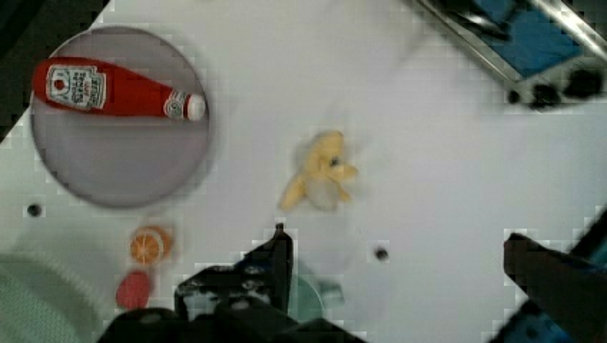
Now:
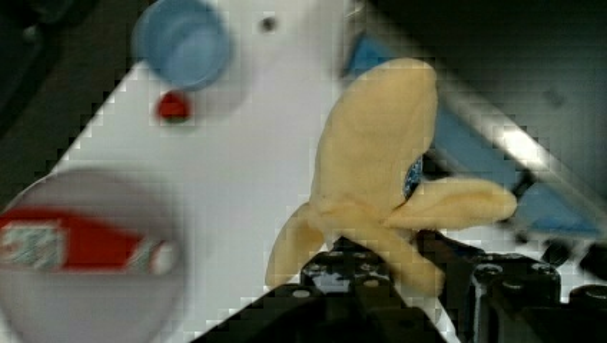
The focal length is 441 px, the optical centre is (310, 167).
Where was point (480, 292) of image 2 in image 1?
on the gripper
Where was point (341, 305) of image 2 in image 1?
on the gripper
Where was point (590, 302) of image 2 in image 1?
on the gripper
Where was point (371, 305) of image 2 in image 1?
on the gripper
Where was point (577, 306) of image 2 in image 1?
on the gripper
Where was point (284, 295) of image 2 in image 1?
on the gripper
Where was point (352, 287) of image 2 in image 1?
on the gripper
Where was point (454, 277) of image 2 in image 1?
on the gripper
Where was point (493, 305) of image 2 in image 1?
on the gripper
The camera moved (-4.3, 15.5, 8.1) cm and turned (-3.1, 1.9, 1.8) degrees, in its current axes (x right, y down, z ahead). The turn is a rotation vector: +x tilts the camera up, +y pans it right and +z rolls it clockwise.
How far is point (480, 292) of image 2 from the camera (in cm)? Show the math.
Same point in image 1: it moves with the camera, so can't triangulate
Estimated depth ≈ 12.5 cm
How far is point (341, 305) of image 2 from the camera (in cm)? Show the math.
Same point in image 1: it moves with the camera, so can't triangulate
Estimated depth ≈ 10.8 cm
